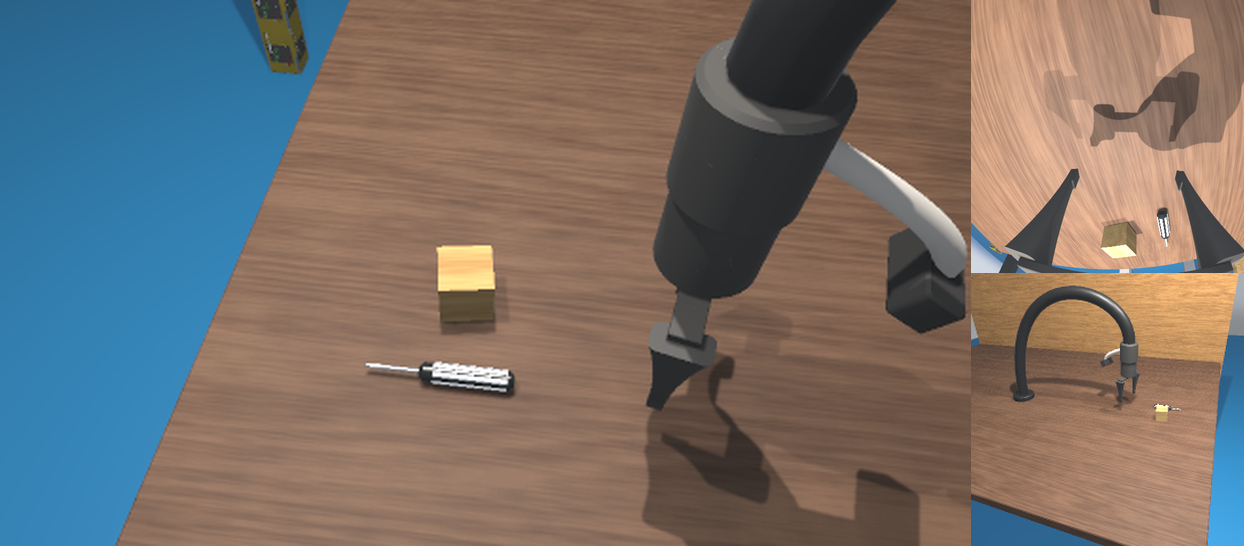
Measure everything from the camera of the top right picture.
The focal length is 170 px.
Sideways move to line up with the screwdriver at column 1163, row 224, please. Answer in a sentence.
In the left-right direction, the screwdriver at column 1163, row 224 is displaced from the claw by 52 millimetres right.
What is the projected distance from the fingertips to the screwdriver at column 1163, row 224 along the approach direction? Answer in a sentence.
In the gripper's forward direction, the gap from the tips to the screwdriver at column 1163, row 224 measures 21 millimetres.
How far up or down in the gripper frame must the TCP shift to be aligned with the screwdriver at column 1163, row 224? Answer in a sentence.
Measured in the wrist cam image, the screwdriver at column 1163, row 224's vertical distance from the end effector's aim line is 112 millimetres down.
